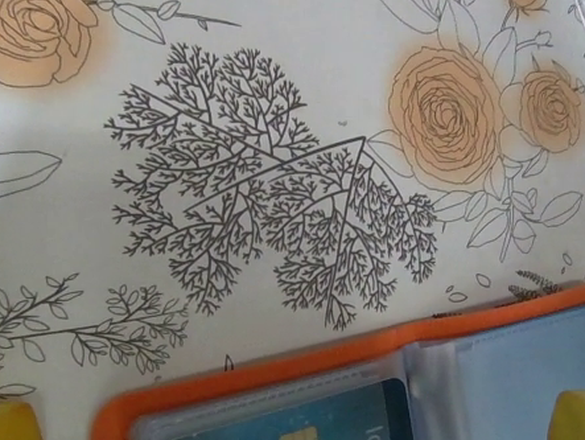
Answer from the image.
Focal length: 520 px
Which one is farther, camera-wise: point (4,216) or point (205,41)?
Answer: point (205,41)
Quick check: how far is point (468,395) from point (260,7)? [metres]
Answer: 0.105 meters
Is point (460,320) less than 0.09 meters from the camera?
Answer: no
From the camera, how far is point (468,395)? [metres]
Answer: 0.123 meters
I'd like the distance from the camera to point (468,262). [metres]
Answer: 0.142 meters
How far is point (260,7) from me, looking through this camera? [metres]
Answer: 0.124 meters
